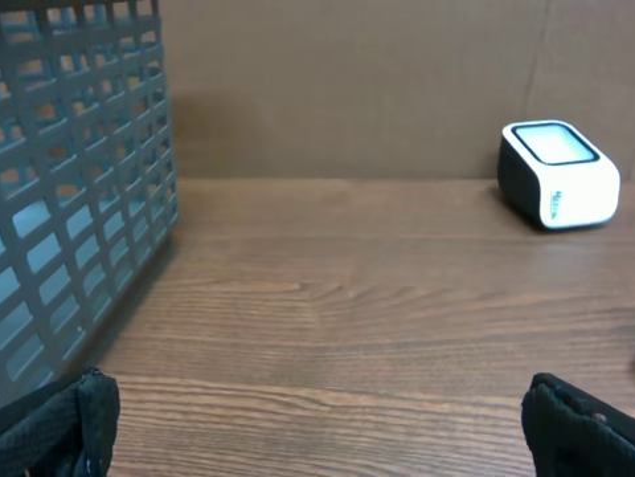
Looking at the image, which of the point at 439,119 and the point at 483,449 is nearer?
the point at 483,449

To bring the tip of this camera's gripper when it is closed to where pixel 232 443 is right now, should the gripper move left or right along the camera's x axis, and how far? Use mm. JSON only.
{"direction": "left", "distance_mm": 52}

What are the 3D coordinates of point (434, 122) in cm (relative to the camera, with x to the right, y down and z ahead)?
(15.6, -15.5, 57.3)

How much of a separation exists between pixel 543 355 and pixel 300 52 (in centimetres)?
44.8

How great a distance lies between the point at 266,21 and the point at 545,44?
341mm

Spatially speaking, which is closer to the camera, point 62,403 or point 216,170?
point 62,403

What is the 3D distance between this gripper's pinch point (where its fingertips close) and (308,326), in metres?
0.265

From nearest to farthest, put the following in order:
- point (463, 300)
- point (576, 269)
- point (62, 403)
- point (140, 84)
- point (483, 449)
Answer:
point (62, 403) → point (483, 449) → point (140, 84) → point (463, 300) → point (576, 269)

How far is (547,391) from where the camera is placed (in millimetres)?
87

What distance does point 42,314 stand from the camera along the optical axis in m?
0.247

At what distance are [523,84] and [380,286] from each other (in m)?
0.336

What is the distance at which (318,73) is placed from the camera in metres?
0.567

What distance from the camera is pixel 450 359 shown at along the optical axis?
31.8cm

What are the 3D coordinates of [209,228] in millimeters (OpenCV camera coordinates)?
(-128, -12, 512)

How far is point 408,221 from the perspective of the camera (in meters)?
0.502

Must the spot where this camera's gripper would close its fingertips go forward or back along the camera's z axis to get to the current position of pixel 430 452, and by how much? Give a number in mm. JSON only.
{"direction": "forward", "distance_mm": 162}

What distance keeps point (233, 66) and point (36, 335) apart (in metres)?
0.445

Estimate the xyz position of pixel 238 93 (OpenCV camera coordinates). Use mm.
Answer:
(-109, -202, 597)

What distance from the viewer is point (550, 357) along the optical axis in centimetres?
31.6

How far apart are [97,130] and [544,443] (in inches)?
12.08

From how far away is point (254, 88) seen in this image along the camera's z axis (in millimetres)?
591

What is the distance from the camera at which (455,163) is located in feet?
1.957

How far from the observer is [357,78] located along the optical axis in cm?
56.2

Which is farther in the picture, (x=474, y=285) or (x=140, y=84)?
(x=474, y=285)

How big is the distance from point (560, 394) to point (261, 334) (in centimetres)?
28.9

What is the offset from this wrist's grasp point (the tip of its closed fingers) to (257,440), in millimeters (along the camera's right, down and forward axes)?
(-37, 93, 174)

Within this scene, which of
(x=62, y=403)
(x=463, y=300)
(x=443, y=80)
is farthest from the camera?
(x=443, y=80)
